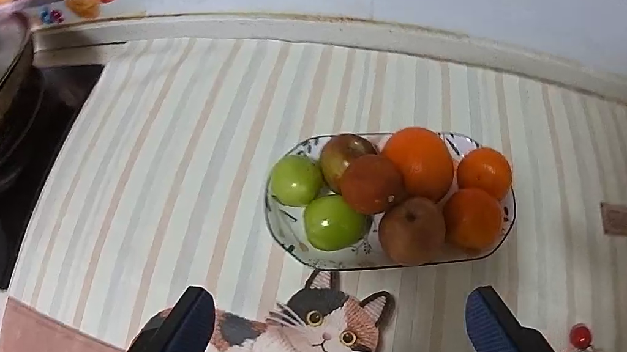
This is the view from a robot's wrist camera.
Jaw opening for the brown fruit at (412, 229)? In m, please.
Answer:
0.062 m.
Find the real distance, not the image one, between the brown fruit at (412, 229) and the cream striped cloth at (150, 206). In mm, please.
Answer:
309 mm.
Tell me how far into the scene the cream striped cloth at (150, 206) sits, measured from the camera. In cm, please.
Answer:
41.9 cm.
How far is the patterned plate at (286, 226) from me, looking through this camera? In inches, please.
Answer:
15.5 in.
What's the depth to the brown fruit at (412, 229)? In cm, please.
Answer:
32.7 cm.
